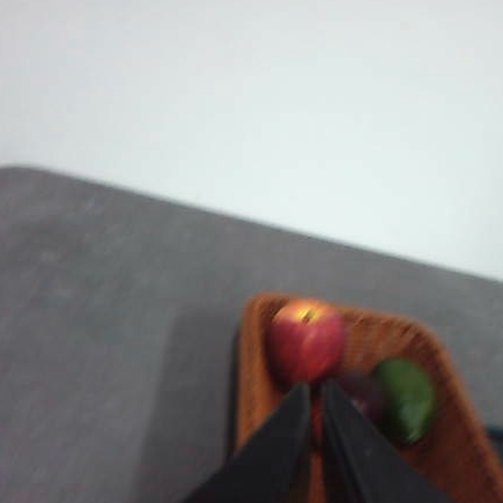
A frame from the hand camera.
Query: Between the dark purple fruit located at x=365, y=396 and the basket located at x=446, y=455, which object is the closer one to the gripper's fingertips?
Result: dark purple fruit
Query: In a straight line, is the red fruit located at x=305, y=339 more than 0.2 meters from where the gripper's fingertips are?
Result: Yes.
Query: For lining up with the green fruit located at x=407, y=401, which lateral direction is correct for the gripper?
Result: right
